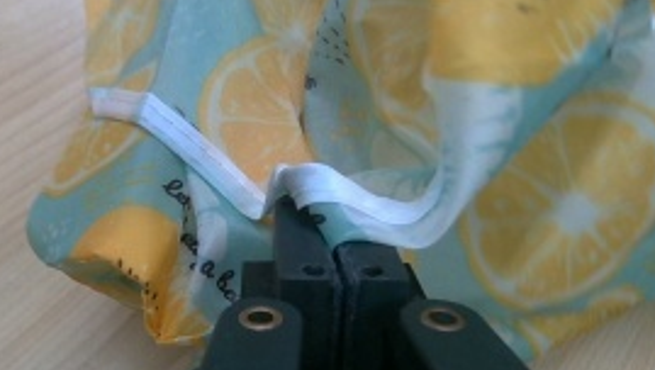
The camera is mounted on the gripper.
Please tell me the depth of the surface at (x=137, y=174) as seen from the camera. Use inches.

3.8 in.

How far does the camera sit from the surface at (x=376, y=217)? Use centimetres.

9.8 cm.

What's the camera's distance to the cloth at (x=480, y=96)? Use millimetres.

116 mm.

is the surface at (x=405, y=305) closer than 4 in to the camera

Yes.

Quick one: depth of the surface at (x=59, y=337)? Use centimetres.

15.5 cm.

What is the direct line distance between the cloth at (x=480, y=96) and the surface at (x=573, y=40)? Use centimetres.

2.5 cm.

